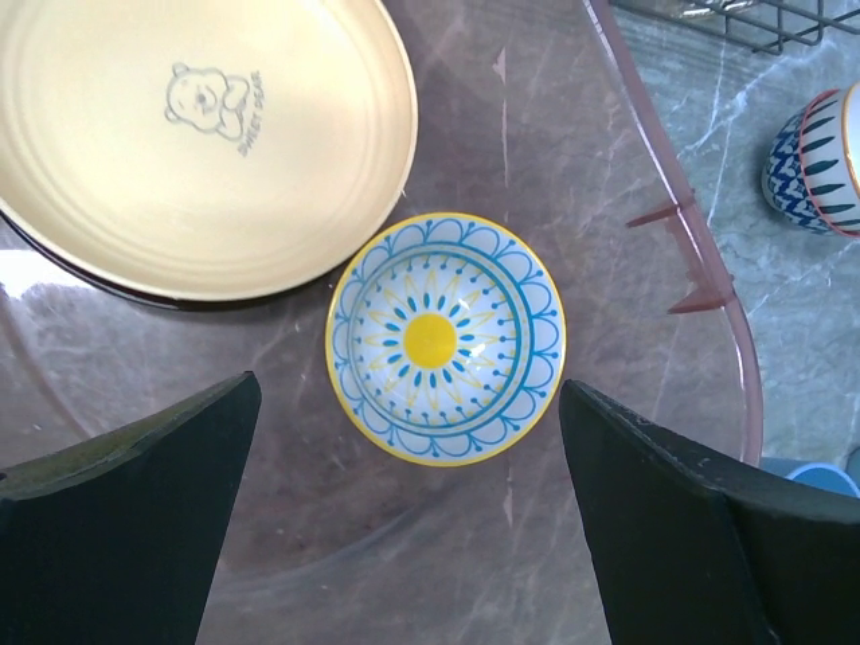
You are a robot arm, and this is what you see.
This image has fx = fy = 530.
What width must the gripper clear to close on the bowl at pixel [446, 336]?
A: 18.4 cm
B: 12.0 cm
B
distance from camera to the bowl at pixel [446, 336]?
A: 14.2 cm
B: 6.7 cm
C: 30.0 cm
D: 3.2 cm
C
